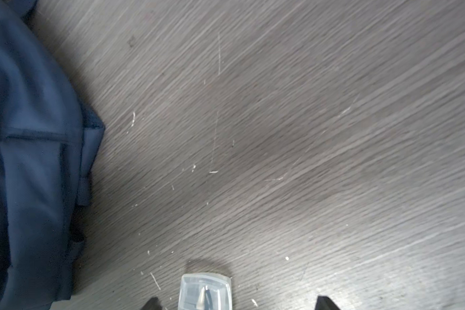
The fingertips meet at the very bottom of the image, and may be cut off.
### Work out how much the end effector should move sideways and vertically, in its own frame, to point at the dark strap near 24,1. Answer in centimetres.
It's 23.1 centimetres to the left and 13.7 centimetres up.

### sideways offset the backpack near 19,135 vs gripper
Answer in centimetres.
Around 17.2 centimetres to the left.

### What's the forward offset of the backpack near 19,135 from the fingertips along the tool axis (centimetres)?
That'd be 10.0 centimetres.

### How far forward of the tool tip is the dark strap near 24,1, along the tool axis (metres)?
0.217 metres.

